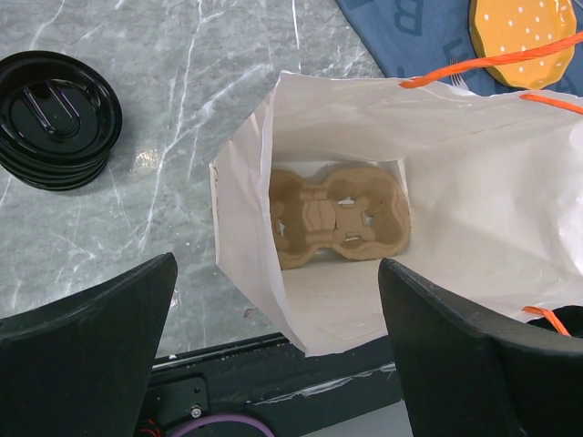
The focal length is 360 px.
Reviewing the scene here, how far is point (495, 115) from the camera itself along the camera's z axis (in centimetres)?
22.3

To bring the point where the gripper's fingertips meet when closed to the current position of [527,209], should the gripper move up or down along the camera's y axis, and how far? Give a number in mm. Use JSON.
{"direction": "up", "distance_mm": 26}

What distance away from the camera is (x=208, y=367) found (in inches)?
15.55

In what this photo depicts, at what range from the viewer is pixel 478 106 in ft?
0.653

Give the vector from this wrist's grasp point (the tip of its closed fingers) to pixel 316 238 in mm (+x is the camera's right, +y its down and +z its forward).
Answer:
(33, 0, 227)

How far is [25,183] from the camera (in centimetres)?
31.1

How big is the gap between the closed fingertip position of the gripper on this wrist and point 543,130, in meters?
0.213

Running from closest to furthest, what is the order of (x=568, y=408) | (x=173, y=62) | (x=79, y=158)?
1. (x=568, y=408)
2. (x=79, y=158)
3. (x=173, y=62)

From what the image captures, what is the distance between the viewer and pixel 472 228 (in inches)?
12.19

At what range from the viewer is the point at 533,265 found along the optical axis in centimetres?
25.4

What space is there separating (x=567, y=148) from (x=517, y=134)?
3.5cm

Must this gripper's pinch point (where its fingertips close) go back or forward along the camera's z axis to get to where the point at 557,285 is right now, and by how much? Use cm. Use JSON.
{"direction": "forward", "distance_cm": 8.6}

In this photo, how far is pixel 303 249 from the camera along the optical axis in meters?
0.377

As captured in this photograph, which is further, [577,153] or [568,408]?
[577,153]

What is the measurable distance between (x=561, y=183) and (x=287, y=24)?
13.01 inches

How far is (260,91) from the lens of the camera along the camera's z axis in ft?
1.338

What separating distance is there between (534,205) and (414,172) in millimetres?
147

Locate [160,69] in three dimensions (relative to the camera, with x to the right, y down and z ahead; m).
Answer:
(-0.136, -0.159, 0.372)

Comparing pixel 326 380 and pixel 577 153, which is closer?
pixel 577 153

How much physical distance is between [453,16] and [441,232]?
1.080 ft

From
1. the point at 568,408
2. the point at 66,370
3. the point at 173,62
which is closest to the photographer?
the point at 568,408

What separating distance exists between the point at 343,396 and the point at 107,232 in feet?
1.112

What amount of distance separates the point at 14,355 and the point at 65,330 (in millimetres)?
14

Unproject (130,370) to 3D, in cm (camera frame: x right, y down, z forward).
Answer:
(-4.9, 4.6, 10.8)

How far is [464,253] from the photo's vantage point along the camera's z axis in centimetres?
31.8

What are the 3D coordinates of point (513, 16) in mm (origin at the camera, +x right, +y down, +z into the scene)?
(324, -297, 513)
